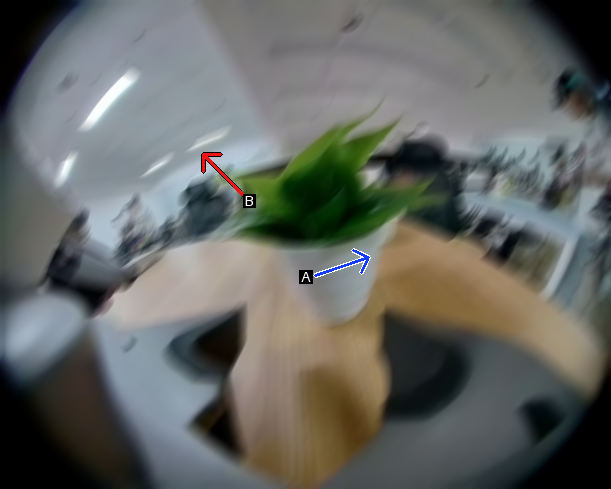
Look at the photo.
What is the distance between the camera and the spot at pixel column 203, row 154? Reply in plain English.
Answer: The depth is 4072 millimetres.
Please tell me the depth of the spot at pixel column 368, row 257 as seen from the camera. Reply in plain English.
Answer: The spot at pixel column 368, row 257 sits about 108 millimetres away.
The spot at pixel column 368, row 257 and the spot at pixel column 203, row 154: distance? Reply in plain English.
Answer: Roughly 6438 millimetres in a straight line.
